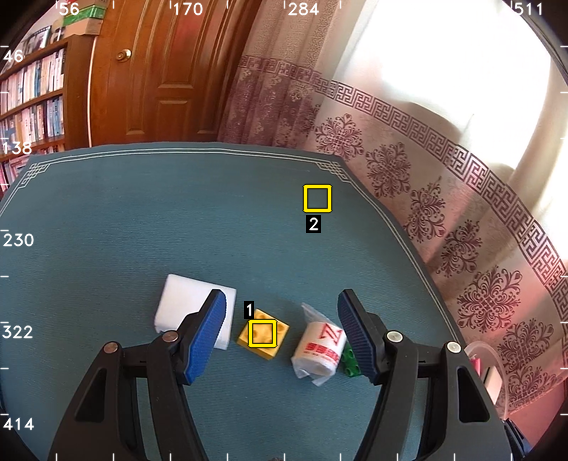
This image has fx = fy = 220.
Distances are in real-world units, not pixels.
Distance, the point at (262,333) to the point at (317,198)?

25.4 centimetres

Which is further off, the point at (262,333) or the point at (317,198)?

the point at (317,198)

